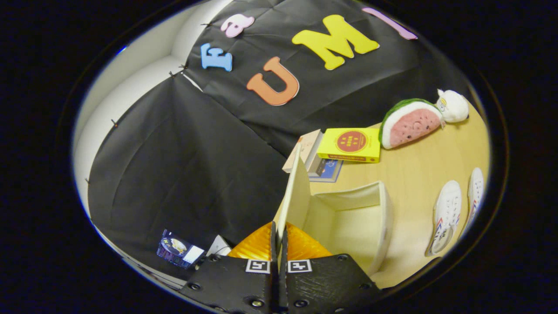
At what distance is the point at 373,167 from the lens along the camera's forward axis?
0.470 m

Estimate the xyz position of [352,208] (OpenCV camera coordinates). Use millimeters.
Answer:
(221, 177, 381)

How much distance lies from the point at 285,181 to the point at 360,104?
888mm

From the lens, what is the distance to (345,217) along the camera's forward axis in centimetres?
38.0

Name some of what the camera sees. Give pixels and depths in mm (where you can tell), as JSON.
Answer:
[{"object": "storage box", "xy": [383, 218]}, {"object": "watermelon plush", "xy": [409, 121]}, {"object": "table", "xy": [414, 165]}, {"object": "yellow box", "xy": [351, 144], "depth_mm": 540}]

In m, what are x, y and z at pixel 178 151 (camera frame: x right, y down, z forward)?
(-0.745, -0.069, 0.790)

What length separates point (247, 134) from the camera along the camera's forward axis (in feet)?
3.519

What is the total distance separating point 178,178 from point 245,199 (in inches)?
21.39

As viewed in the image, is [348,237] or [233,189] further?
[233,189]

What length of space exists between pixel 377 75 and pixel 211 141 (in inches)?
45.47

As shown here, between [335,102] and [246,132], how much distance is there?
0.707 m

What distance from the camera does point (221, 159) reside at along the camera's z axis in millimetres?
956

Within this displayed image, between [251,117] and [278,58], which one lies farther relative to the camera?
[251,117]

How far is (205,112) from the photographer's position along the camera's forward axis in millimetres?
913

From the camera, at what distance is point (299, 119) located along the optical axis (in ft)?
2.925

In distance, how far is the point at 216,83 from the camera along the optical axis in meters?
0.883

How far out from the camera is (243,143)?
1.047m
